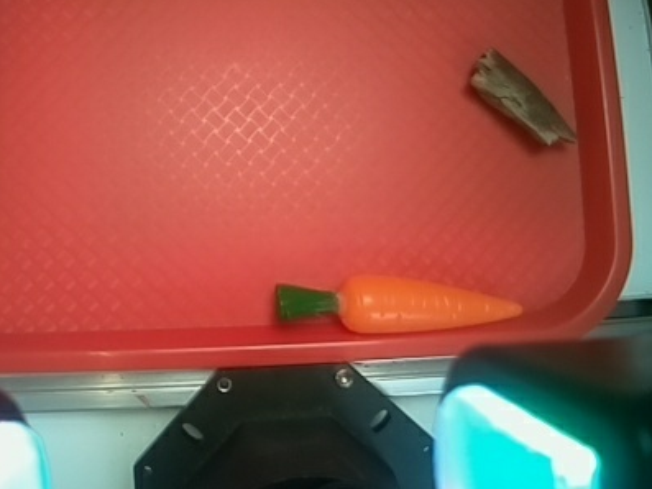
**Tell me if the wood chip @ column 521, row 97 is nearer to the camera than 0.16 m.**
no

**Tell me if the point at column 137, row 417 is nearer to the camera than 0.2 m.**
no

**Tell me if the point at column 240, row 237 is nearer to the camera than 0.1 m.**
no

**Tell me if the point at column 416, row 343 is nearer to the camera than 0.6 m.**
yes

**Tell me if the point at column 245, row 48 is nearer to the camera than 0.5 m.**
yes

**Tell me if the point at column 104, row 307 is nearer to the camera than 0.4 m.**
yes

